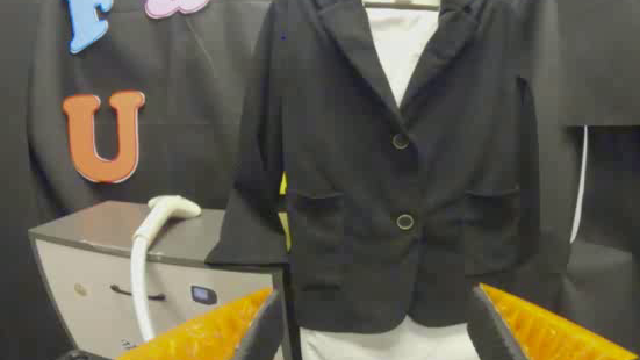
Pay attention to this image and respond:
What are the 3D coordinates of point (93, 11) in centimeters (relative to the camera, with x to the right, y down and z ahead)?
(-77.1, -58.4, 92.1)

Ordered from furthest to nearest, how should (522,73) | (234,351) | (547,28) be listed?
(547,28), (522,73), (234,351)

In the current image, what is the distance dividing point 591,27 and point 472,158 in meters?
0.697

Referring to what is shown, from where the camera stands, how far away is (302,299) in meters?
0.543

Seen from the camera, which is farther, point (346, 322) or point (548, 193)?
point (548, 193)

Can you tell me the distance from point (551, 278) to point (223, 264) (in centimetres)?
99.7

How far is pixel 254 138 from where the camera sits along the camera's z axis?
23.22 inches

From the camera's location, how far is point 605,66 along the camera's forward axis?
705 millimetres

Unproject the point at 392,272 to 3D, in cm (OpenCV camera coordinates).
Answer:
(10.0, 15.6, 52.4)

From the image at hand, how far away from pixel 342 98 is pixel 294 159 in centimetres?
12.1

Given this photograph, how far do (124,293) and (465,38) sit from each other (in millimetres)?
745

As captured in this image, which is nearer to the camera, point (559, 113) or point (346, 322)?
point (346, 322)

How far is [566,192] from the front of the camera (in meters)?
0.962

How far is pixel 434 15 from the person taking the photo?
51.8 cm

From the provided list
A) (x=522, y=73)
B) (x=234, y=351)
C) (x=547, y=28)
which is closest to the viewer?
(x=234, y=351)

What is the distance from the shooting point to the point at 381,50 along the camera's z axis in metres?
0.519

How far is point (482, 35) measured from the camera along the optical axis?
0.498 meters

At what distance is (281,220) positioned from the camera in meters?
0.631

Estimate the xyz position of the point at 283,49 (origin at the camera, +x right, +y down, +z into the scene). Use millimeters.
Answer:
(-60, -226, 539)

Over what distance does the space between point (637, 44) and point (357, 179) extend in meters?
0.754

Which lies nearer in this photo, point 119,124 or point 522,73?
point 522,73

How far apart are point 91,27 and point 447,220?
118.8cm

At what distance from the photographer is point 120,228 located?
25.69 inches
